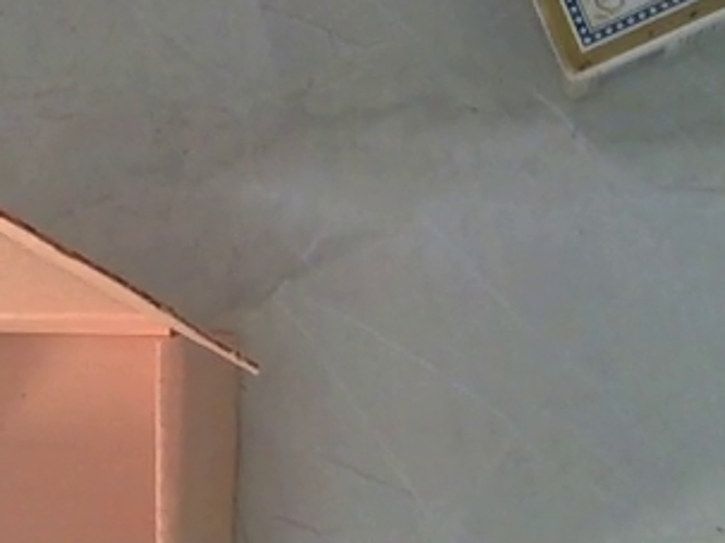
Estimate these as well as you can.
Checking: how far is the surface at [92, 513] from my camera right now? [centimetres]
22.5 centimetres.
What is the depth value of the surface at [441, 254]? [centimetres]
21.2 centimetres.
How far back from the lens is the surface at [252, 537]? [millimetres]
218 millimetres.
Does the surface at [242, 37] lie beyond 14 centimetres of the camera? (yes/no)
Yes.
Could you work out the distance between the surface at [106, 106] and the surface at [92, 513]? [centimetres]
10.1 centimetres.
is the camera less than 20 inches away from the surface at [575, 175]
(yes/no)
Yes.
